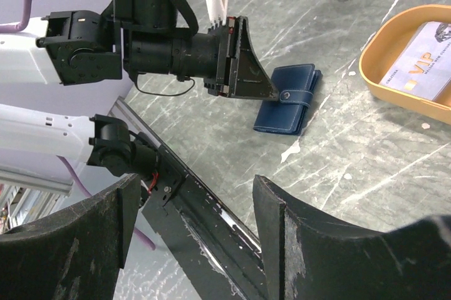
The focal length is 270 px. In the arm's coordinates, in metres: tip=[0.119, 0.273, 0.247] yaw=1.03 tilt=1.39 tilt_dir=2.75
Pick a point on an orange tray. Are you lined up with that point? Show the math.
Orange tray: at (448, 109)
Spot straight below the gripper: (328, 236)
Gap right in the image ≈ 0.139 m
Gap up in the image ≈ 0.095 m
Image right, in the arm's axes = (cos(yaw), sin(yaw)) = (cos(1.03), sin(1.03)) = (0.515, 0.857)
Image up, in the arm's axes = (-sin(yaw), cos(yaw)) = (-0.857, 0.515)
Move = gap right · image right + gap up · image up = 0.139 · (0.515, 0.857) + 0.095 · (-0.857, 0.515) = (-0.010, 0.168) m
Target = tip + move = (0.119, 0.273) + (-0.010, 0.168) = (0.109, 0.441) m
Distance to move = √((-0.010)² + 0.168²) = 0.168 m
Lined up (within 0.02 m)? 0.168 ≥ 0.02, so no
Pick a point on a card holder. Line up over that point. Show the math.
Card holder: at (282, 115)
Spot straight below the gripper: (328, 236)
Gap right in the image ≈ -0.025 m
Gap up in the image ≈ 0.164 m
Image right, in the arm's axes = (cos(yaw), sin(yaw)) = (cos(1.03), sin(1.03)) = (0.515, 0.857)
Image up, in the arm's axes = (-sin(yaw), cos(yaw)) = (-0.857, 0.515)
Move = gap right · image right + gap up · image up = -0.025 · (0.515, 0.857) + 0.164 · (-0.857, 0.515) = (-0.153, 0.063) m
Target = tip + move = (0.119, 0.273) + (-0.153, 0.063) = (-0.034, 0.336) m
Distance to move = √((-0.153)² + 0.063²) = 0.165 m
Lined up before the move (within 0.02 m)? 0.165 ≥ 0.02, so no
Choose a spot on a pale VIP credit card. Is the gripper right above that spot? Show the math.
Pale VIP credit card: at (431, 60)
Spot straight below the gripper: (328, 236)
Gap right in the image ≈ 0.145 m
Gap up in the image ≈ 0.161 m
Image right, in the arm's axes = (cos(yaw), sin(yaw)) = (cos(1.03), sin(1.03)) = (0.515, 0.857)
Image up, in the arm's axes = (-sin(yaw), cos(yaw)) = (-0.857, 0.515)
Move = gap right · image right + gap up · image up = 0.145 · (0.515, 0.857) + 0.161 · (-0.857, 0.515) = (-0.063, 0.207) m
Target = tip + move = (0.119, 0.273) + (-0.063, 0.207) = (0.056, 0.480) m
Distance to move = √((-0.063)² + 0.207²) = 0.216 m
Lined up (within 0.02 m)? 0.216 ≥ 0.02, so no
